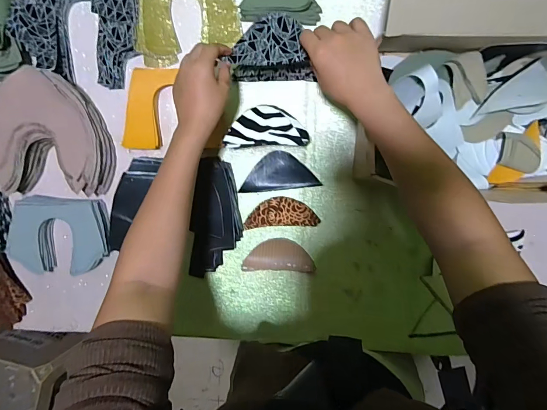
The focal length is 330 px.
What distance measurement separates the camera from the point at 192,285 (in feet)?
1.901

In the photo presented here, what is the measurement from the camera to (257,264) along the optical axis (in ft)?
1.795

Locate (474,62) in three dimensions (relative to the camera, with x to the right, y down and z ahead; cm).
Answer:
(29.0, -20.7, 48.1)

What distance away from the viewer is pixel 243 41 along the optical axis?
465 millimetres

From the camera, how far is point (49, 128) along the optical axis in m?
0.508

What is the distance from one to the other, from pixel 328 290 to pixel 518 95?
15.48 inches

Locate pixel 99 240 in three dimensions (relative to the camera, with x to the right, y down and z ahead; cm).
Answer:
(-27.7, 5.7, 53.0)

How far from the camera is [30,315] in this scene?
0.576m

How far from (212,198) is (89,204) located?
0.659ft

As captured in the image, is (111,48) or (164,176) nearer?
(164,176)

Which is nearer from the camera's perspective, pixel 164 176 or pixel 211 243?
pixel 164 176

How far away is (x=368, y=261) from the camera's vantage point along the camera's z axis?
54.6 centimetres

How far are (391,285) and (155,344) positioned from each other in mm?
393

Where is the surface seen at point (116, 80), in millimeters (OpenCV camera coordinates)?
(-254, -201, 538)

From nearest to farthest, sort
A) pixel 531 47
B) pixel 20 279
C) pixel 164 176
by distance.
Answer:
pixel 164 176, pixel 531 47, pixel 20 279

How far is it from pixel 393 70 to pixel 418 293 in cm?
35.6

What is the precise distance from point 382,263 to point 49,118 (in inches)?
22.32

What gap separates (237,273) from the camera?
0.558m

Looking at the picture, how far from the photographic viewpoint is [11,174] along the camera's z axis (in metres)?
0.513

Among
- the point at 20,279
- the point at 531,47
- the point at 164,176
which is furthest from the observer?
the point at 20,279

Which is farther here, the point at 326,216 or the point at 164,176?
the point at 326,216

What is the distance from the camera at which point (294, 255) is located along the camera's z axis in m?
0.548

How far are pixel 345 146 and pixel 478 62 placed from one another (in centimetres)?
22.1
